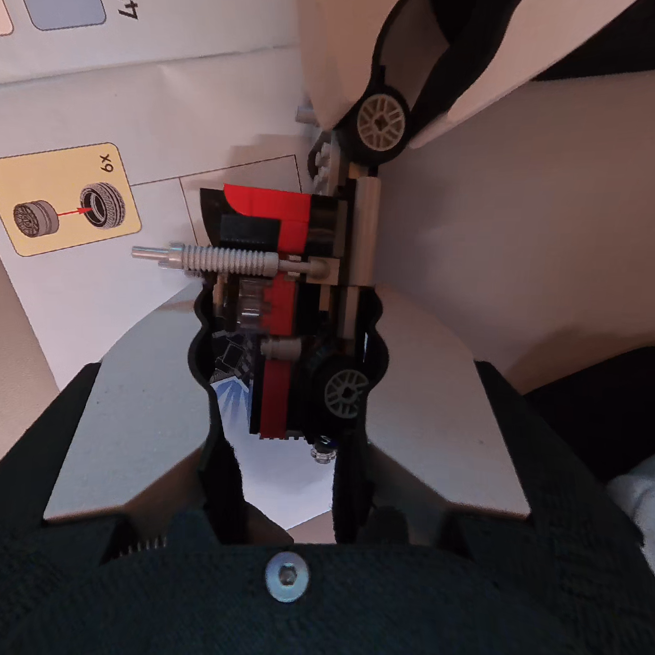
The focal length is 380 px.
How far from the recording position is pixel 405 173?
16.5 cm

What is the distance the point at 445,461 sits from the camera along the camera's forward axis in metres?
0.071

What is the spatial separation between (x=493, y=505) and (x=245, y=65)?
0.490 ft

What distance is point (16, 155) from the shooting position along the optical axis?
4.33 inches

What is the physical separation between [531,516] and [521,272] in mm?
162

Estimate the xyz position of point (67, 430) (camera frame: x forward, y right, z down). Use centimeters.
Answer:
(7.0, -5.1, 2.0)

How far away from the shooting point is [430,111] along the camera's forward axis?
4.05 inches

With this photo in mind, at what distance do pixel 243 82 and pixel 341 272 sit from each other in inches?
3.18

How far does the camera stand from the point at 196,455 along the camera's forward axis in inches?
2.67

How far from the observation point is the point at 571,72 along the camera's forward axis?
18.0 centimetres

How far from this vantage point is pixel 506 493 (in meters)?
0.067

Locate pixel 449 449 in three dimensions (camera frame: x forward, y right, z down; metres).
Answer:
(0.074, 0.022, 0.022)

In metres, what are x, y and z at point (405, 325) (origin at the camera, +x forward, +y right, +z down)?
(0.106, 0.020, -0.001)

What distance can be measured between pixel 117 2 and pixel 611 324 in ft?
0.912

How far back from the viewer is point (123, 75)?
11.6cm

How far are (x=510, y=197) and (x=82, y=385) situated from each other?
0.633ft

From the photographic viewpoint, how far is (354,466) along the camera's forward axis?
91mm
